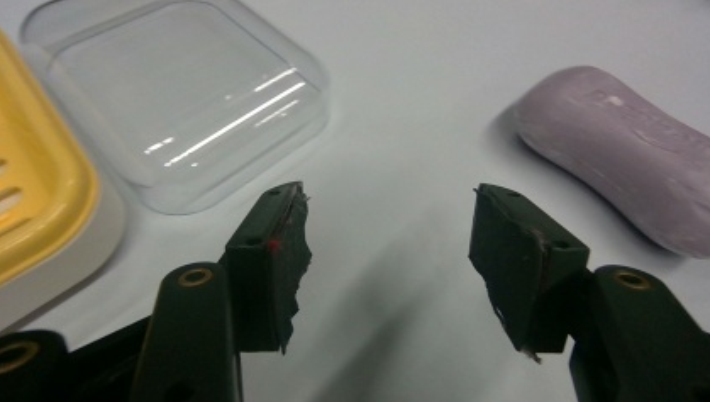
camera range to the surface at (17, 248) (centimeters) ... 9.9
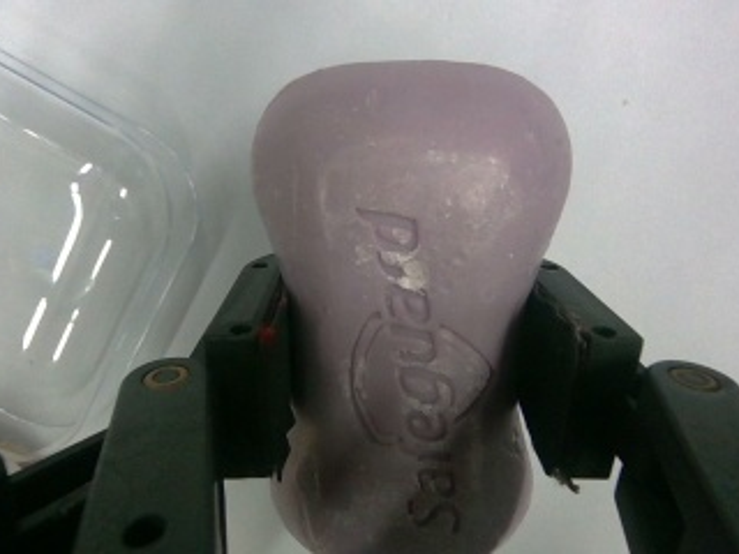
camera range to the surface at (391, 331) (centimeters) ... 7.9
